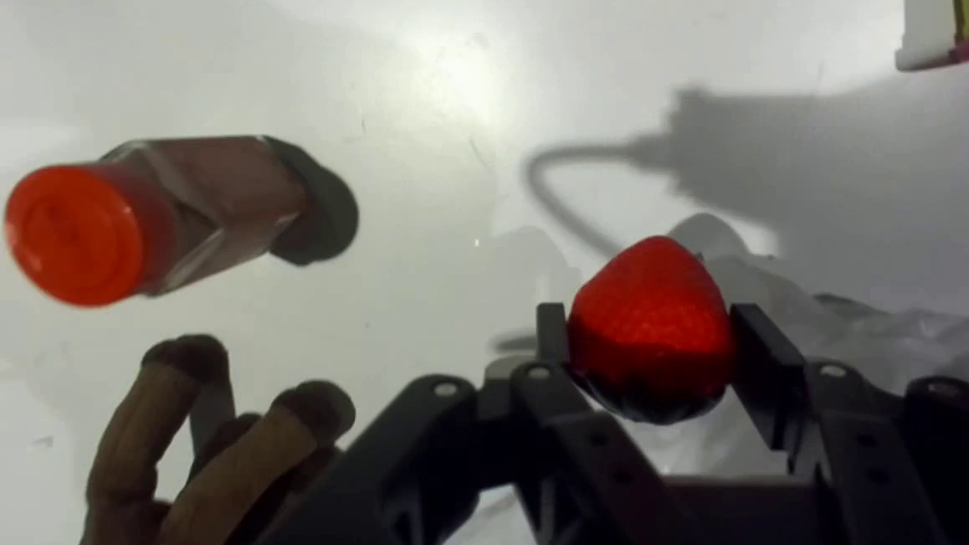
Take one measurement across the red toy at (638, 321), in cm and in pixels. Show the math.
Real size ≈ 4.4 cm
Endpoints: (595, 274), (715, 405)
Size in pixels = √((715 - 595)² + (405 - 274)²) = 178 px
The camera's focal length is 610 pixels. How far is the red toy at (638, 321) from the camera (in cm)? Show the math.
Distance = focal length · real size / size in pixels = 610 · 4.4 / 178 = 15.1 cm
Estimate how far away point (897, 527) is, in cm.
7.6
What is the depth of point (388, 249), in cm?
28.3
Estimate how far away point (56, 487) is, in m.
0.334
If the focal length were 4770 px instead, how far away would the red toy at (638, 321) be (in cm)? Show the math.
Distance = focal length · real size / size in pixels = 4770 · 4.4 / 178 = 117.9 cm
